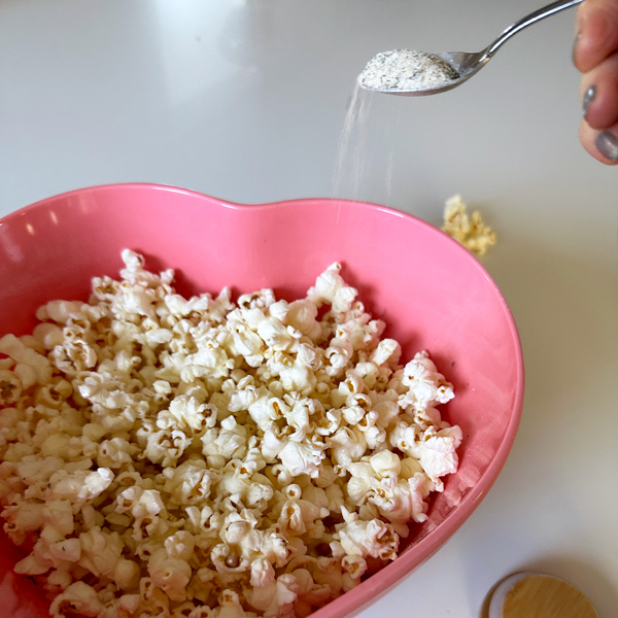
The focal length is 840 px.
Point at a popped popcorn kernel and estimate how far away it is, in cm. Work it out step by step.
Position in the image: (467, 227)
Opposite edges: (446, 201), (487, 248)
Span in the image = √((487 − 446)² + (248 − 201)²) = 62 px
Actual span ≈ 3.0 cm
Distance from the camera = focal length × actual span ÷ span in the image = 840 × 3.0 ÷ 62 = 40.6 cm
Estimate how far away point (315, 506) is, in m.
0.312
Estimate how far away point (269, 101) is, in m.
0.481
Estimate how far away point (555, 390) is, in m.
0.352
